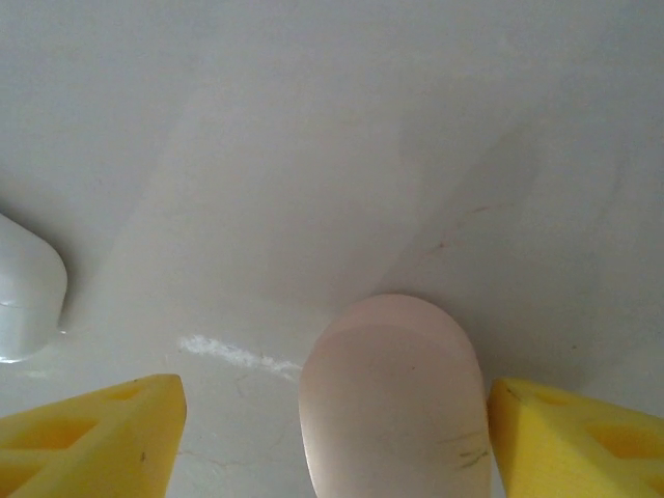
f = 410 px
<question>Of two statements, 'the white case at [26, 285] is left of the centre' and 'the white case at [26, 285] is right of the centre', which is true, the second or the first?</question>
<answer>the first</answer>
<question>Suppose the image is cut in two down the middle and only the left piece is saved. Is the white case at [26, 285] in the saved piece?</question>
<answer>yes</answer>
